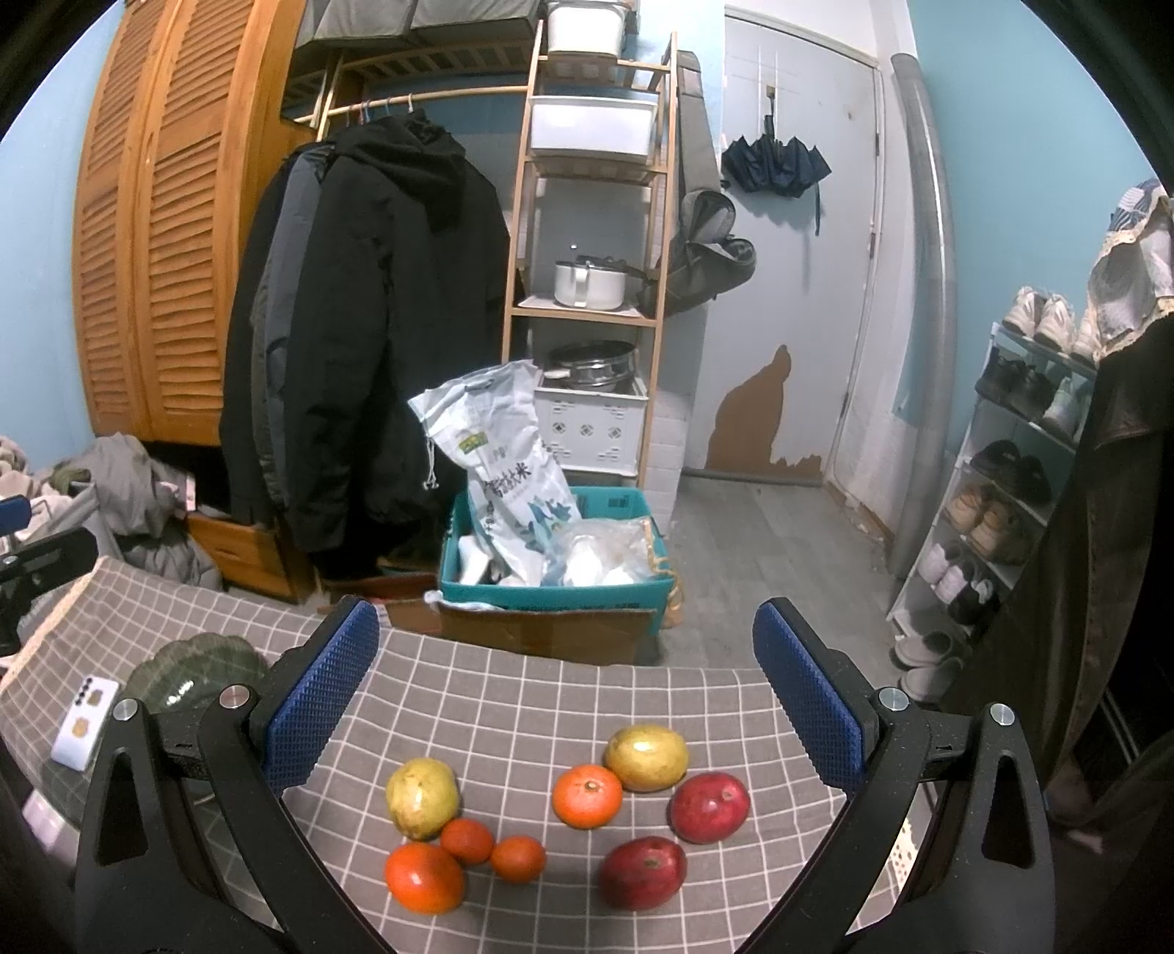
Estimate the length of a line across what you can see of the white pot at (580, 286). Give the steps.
Real span ≈ 13.8 cm
Edge pixels: (555, 283), (625, 291)
Span in pixels = sqrt((625 - 555)^2 + (291 - 283)^2) = 70 px
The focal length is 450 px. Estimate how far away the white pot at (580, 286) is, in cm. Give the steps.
Depth = focal length * real span / span in pixels = 450 * 13.8 / 70 = 88.7 cm
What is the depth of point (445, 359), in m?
0.71
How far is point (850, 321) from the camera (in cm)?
147.4
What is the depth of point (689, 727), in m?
0.41
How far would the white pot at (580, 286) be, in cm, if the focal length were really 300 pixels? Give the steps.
Depth = focal length * real span / span in pixels = 300 * 13.8 / 70 = 59.1 cm
